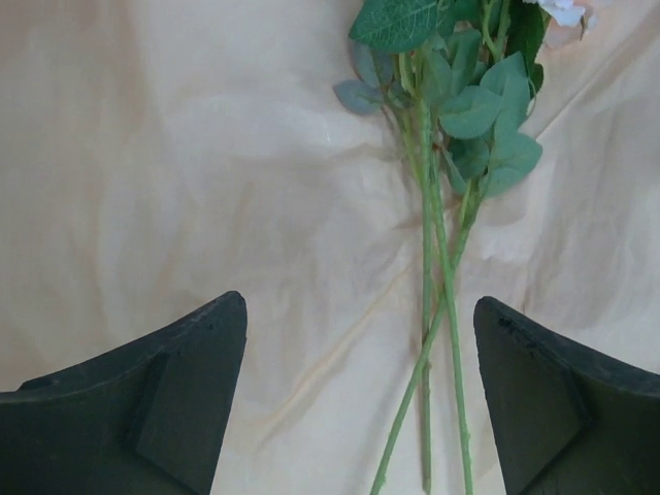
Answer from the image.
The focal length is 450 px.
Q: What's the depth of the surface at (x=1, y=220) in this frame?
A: 255 millimetres.
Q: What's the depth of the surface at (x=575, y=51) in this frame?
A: 280 millimetres.
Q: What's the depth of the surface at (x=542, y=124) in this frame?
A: 283 millimetres.
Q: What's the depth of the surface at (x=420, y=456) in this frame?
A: 291 millimetres.
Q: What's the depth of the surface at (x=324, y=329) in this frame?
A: 277 millimetres.
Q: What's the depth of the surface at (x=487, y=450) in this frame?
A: 288 millimetres.
